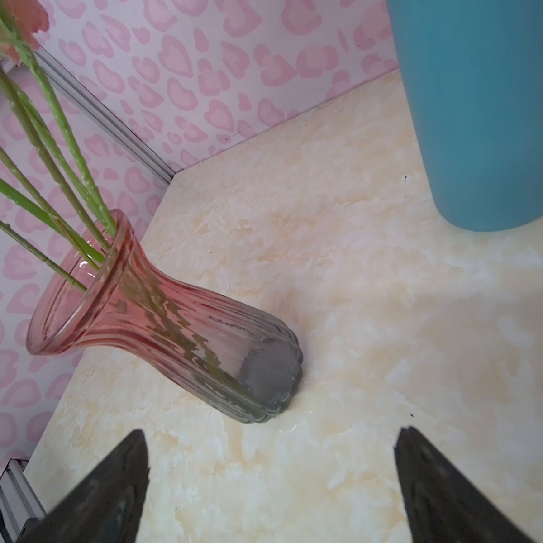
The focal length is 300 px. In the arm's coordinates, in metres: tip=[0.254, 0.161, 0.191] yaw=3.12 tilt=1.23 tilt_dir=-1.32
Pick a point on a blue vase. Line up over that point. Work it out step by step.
Blue vase: pixel (485, 53)
Where the gripper would land: (427, 491)
Error right in the image ≈ 0.121 m
Error up in the image ≈ 0.165 m
Image right, in the arm's axes = (cos(yaw), sin(yaw)) = (cos(3.12), sin(3.12)) = (-1.000, 0.022)
Image up, in the arm's axes = (-sin(yaw), cos(yaw)) = (-0.022, -1.000)
Move = error right · image right + error up · image up = 0.121 · (-1.000, 0.022) + 0.165 · (-0.022, -1.000) = (-0.125, -0.162) m
Target = tip + move = (0.254, 0.161) + (-0.125, -0.162) = (0.129, -0.001) m
Distance to move = √((-0.125)² + (-0.162)²) = 0.205 m
Lined up before moving (within 0.02 m)? 0.205 ≥ 0.02, so no
